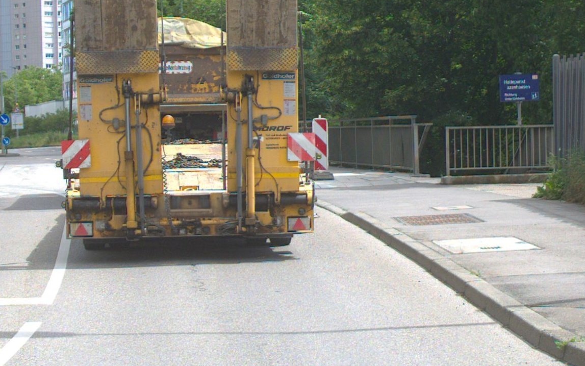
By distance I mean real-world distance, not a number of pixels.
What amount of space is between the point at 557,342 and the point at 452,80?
3005cm

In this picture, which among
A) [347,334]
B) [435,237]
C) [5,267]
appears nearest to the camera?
[347,334]

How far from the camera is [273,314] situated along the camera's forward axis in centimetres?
1351

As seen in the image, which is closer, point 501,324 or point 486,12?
point 501,324

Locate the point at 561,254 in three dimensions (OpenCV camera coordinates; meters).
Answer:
(2.51, 0.66, 16.35)

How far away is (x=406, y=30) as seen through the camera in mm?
39754

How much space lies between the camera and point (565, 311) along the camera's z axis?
12310 mm

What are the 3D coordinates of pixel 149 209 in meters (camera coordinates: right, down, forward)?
(-1.41, 0.26, 17.18)

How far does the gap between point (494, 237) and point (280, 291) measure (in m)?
4.14

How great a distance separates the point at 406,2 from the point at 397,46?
1057 mm

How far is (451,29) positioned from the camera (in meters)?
39.8

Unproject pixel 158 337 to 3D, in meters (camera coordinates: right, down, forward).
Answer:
(-0.94, 1.07, 12.25)

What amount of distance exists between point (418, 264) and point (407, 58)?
23.5 meters

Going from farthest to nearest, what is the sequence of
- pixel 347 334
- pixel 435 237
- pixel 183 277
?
pixel 435 237, pixel 183 277, pixel 347 334

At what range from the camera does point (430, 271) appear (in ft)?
54.1

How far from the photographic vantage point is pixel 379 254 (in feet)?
60.4

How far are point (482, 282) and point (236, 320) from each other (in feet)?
7.74

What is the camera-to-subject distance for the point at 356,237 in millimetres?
21055

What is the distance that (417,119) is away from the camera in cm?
4120

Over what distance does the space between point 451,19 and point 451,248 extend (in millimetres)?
24071

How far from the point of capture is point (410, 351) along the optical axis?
11356 millimetres

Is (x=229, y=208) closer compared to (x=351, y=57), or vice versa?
(x=229, y=208)

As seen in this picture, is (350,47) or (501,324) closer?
(501,324)
